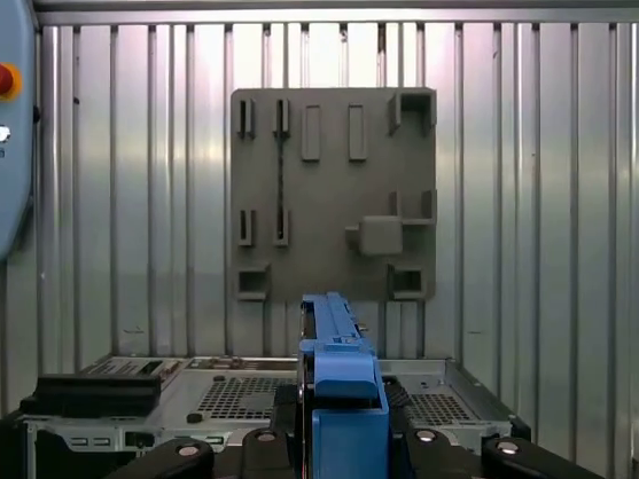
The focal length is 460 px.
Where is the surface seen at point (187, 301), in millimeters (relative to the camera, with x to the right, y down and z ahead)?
(-138, 65, 474)

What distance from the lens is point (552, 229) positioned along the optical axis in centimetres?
47.6

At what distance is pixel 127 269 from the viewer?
0.471m

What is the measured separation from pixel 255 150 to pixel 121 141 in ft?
0.468

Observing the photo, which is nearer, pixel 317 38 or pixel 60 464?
pixel 60 464

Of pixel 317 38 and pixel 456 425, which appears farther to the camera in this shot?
pixel 317 38

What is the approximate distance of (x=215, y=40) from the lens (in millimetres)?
467

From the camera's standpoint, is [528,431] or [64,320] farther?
[64,320]

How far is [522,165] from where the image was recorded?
0.474m

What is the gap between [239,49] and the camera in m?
0.467

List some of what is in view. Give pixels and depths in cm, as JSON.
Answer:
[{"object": "ribbed metal table", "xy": [540, 181], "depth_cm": 47.5}, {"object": "fixture plate", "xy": [334, 193], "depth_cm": 46.3}, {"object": "disk", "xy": [334, 377], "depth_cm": 13.1}]

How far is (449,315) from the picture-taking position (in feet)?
1.562

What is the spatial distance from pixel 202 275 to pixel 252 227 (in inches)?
3.05

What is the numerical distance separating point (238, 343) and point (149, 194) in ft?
0.596

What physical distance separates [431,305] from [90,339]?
0.360m

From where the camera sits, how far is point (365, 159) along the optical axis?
45.3cm

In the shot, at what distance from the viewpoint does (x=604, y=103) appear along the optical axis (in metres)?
0.474

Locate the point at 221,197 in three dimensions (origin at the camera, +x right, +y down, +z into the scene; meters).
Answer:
(-0.101, -0.043, 0.470)
